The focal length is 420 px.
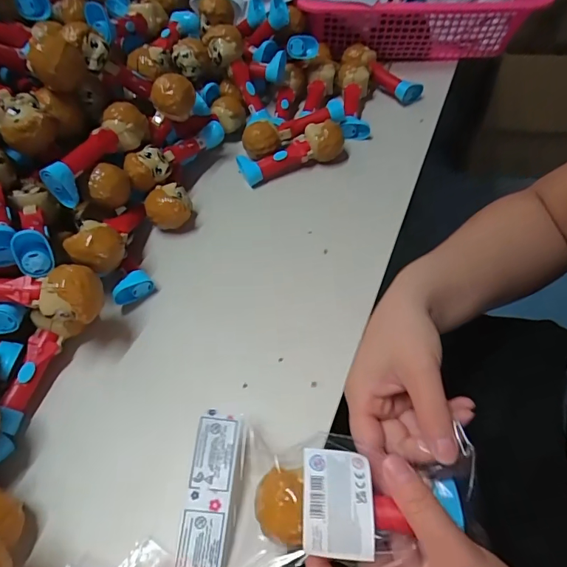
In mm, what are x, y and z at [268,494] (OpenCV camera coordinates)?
(-9, 132, 264)

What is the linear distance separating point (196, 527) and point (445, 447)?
16.6 cm

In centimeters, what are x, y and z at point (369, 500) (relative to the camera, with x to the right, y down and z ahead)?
(5.1, 12.9, 25.0)

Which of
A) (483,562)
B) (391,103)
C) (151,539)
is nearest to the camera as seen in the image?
(483,562)

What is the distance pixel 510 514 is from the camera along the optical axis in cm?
36.4

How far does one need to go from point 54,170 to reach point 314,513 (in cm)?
33.5

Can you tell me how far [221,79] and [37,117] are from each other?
0.271m

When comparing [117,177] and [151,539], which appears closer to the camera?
[151,539]

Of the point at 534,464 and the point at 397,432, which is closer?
the point at 397,432

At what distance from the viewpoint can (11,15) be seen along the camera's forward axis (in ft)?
1.436

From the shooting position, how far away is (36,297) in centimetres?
32.6

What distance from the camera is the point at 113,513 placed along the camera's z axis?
0.933 ft

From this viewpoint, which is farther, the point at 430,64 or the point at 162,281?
the point at 430,64

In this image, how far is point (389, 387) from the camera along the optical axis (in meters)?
0.293

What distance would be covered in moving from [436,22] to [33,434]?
0.674m

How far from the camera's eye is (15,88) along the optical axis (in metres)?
0.444

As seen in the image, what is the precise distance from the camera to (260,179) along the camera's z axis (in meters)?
0.483

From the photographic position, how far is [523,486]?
373 millimetres

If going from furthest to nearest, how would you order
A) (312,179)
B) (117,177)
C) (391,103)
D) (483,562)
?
1. (391,103)
2. (312,179)
3. (117,177)
4. (483,562)

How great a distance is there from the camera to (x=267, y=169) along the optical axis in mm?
485

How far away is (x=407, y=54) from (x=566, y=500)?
0.593 metres

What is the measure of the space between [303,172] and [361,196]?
74 millimetres

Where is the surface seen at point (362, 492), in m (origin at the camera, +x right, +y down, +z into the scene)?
(0.047, 0.125, 0.252)
